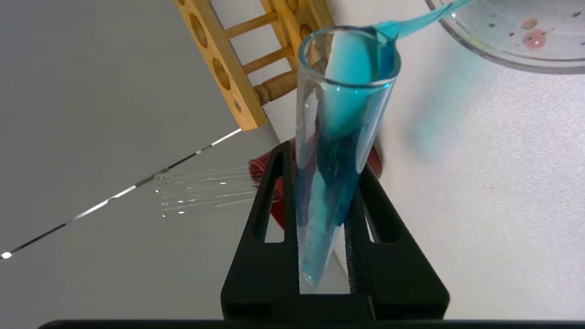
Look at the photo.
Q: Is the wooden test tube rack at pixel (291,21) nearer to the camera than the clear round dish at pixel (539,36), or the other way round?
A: The clear round dish.
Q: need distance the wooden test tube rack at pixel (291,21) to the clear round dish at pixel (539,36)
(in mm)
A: Approximately 166 millimeters.
